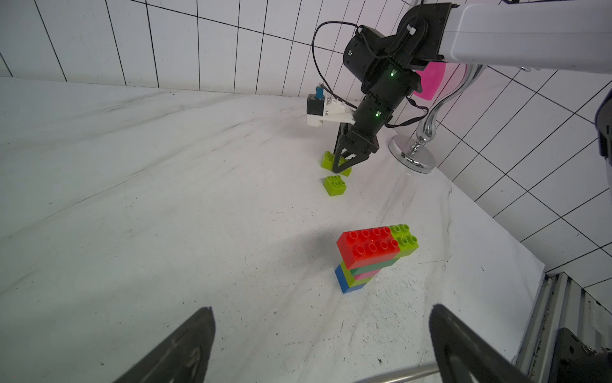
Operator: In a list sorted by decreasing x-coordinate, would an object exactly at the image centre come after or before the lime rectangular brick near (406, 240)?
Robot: after
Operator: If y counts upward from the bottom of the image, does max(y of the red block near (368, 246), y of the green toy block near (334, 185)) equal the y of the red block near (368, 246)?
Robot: no
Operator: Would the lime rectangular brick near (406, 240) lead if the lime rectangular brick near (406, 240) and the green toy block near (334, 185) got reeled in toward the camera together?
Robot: yes
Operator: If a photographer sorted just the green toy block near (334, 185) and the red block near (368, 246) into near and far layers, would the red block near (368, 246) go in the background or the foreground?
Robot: the foreground
